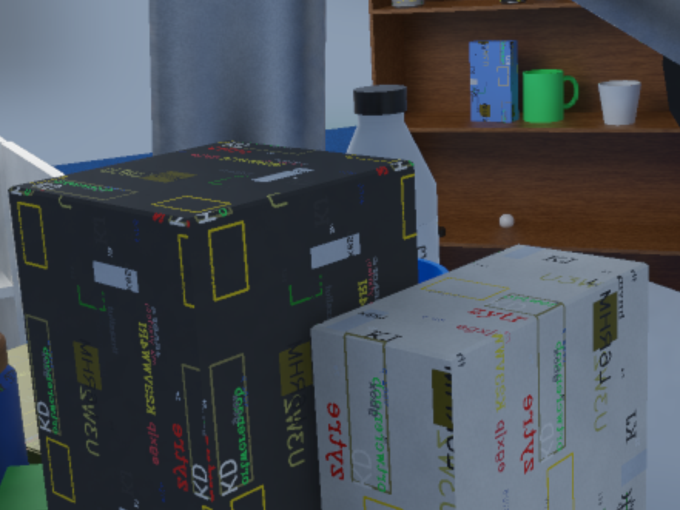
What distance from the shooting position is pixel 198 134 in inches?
15.17

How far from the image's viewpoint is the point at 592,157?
2.601 m

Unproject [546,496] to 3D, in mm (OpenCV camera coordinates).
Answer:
(48, 57, 288)

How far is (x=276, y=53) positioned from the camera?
0.381m

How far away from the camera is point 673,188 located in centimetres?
256.1

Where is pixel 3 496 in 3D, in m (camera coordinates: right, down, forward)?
(-0.144, 0.103, 0.516)

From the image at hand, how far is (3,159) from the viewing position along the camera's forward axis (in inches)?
65.84

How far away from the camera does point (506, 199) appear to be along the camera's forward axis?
8.827ft

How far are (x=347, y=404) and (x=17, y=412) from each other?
346mm

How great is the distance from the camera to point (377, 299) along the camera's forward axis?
0.294m

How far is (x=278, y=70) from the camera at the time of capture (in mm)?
383

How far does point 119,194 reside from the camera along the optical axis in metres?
0.275

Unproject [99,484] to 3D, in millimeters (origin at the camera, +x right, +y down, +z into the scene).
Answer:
(-58, 56, 294)
